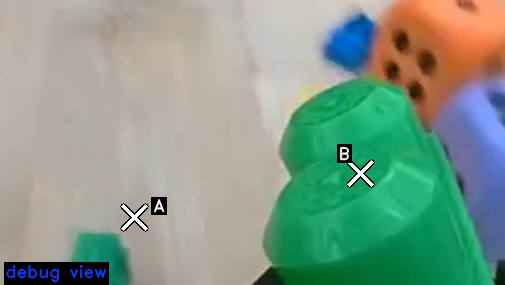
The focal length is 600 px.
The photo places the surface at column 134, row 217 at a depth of 13.2 inches.
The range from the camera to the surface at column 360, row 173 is 3.3 inches.
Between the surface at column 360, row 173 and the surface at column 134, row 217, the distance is 10.5 inches.
